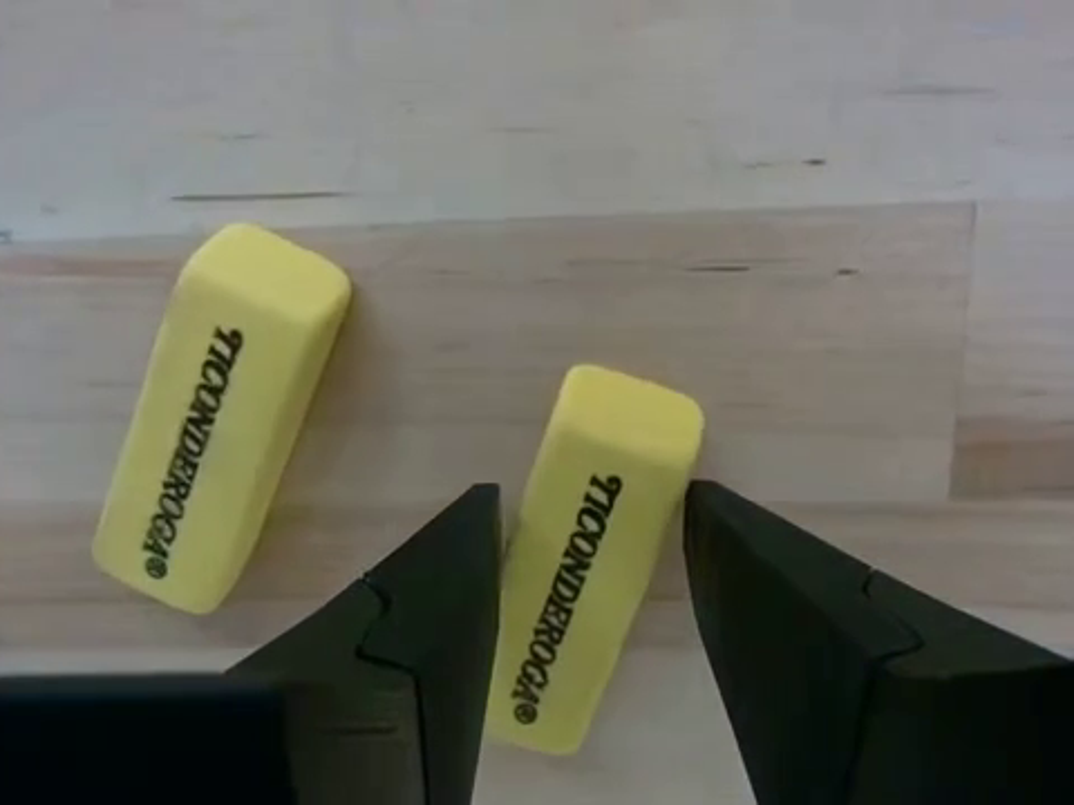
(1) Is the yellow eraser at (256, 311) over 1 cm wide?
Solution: yes
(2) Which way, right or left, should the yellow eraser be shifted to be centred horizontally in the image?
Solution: right
